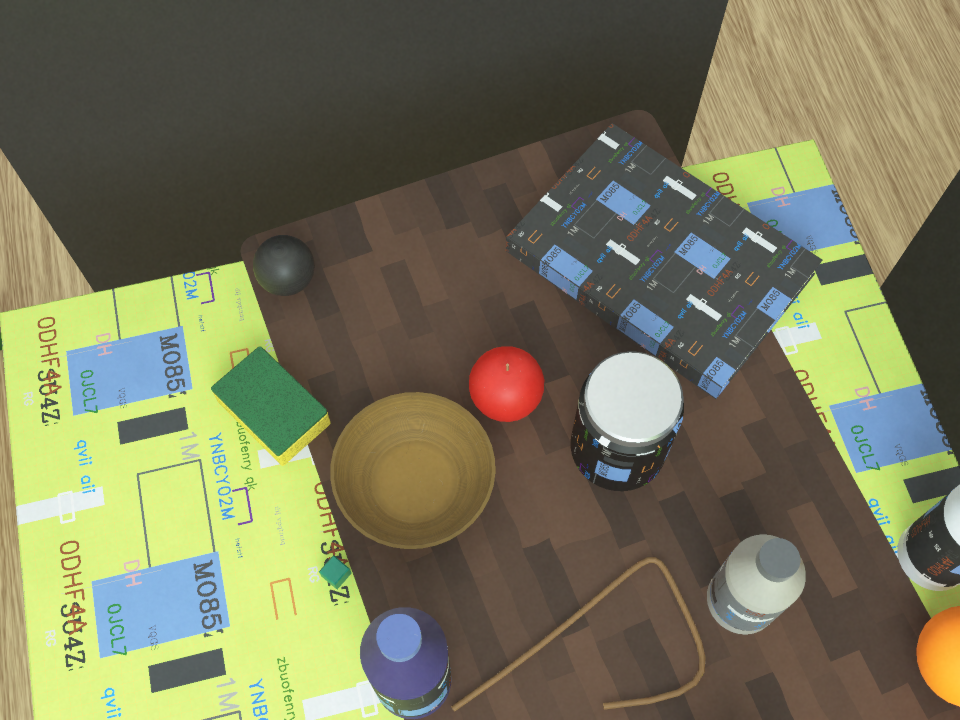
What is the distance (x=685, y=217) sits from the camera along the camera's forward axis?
1.089m

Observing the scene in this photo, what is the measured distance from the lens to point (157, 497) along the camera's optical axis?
1003 mm

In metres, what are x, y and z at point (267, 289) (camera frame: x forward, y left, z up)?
(1.056, 0.196, 0.065)

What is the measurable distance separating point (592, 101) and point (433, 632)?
83.2 centimetres

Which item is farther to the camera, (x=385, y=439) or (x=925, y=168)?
(x=925, y=168)

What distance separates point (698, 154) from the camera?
2.059m

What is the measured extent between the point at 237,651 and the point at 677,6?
85.7 cm

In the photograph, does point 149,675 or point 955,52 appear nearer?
point 149,675

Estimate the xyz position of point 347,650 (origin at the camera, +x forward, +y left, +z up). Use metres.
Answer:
(0.949, 0.110, -0.240)

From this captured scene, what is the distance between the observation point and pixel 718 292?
1.056m

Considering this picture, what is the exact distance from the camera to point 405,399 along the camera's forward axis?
100.5 centimetres

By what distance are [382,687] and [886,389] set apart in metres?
0.539

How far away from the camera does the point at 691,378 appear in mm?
1042

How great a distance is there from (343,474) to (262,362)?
0.128 meters

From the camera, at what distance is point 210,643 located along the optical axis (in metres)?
0.951

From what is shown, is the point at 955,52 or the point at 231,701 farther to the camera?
the point at 955,52

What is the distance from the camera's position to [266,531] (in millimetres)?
991
